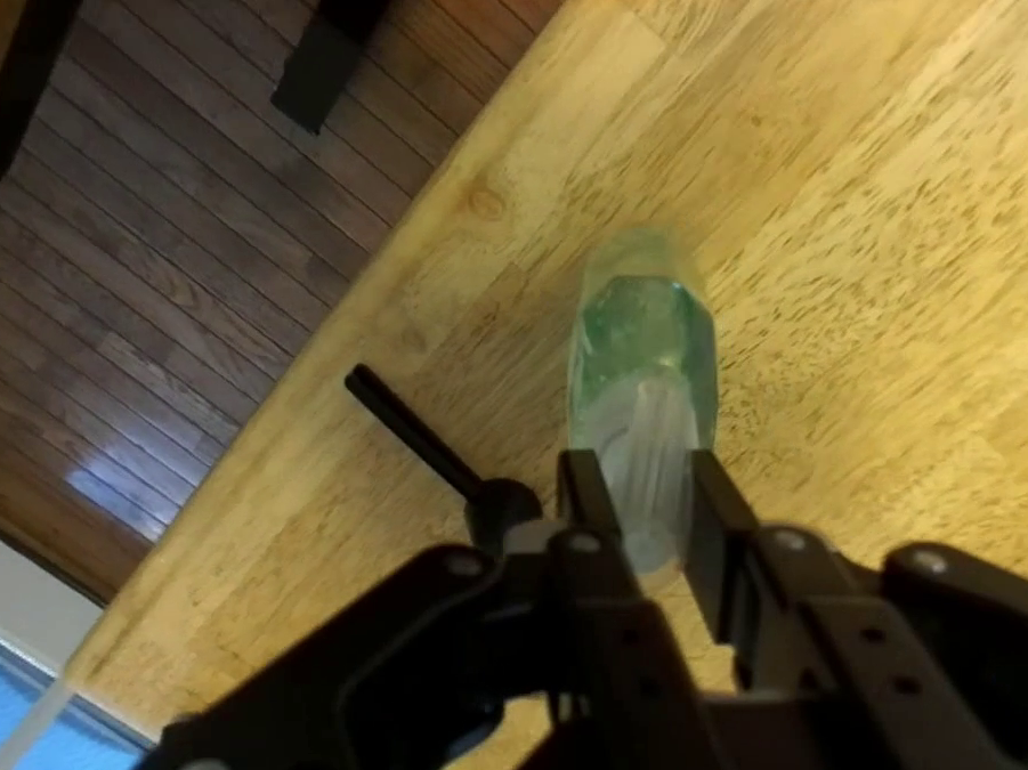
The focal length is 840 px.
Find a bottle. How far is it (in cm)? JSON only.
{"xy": [645, 354], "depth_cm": 19.8}
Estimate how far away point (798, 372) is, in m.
0.34
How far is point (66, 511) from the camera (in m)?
1.62
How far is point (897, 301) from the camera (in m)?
0.33
